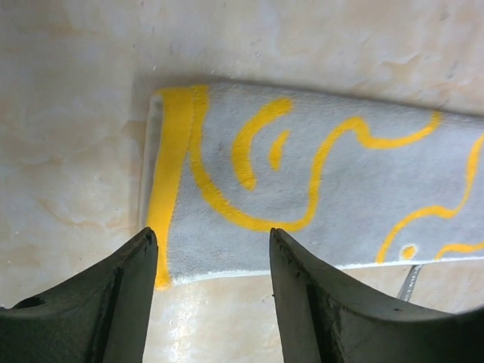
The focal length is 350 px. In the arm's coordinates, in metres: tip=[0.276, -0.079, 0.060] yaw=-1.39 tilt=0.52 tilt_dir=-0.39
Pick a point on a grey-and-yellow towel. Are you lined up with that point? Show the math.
Grey-and-yellow towel: at (395, 184)
Where the gripper would land: (187, 192)
Offset right in the picture: about 0.149 m
Offset up in the picture: about -0.016 m, after correcting for the viewing angle (in raw pixels, the point is above the landing spot)
Picture right, in the arm's axes = (cos(yaw), sin(yaw)) = (cos(-1.39), sin(-1.39)) = (0.180, -0.984)
Picture up, in the arm's axes = (-sin(yaw), cos(yaw)) = (0.984, 0.180)
Move = offset right * picture right + offset up * picture up = 0.149 * (0.180, -0.984) + (-0.016) * (0.984, 0.180) = (0.011, -0.149) m
New position = tip + move = (0.276, -0.079) + (0.011, -0.149) = (0.287, -0.228) m
Distance to move = sqrt(0.011^2 + (-0.149)^2) = 0.149 m
Lined up (within 0.02 m)? 0.149 >= 0.02, so no
